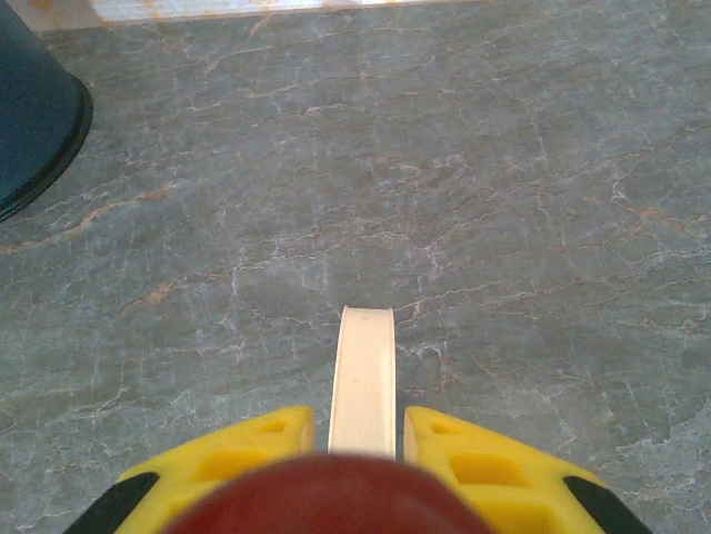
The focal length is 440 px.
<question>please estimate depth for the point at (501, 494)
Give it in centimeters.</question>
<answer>Around 6.1 centimeters.</answer>
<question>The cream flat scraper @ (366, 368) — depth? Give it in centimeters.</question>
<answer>Around 17.8 centimeters.</answer>
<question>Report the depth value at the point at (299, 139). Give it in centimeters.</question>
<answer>Around 38.4 centimeters.</answer>
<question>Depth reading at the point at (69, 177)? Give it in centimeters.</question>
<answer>Around 40.4 centimeters.</answer>
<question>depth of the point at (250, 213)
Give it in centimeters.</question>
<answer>Around 35.3 centimeters.</answer>
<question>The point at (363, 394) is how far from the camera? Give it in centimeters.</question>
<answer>Around 17.3 centimeters.</answer>
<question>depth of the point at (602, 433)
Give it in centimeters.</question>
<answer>Around 24.3 centimeters.</answer>
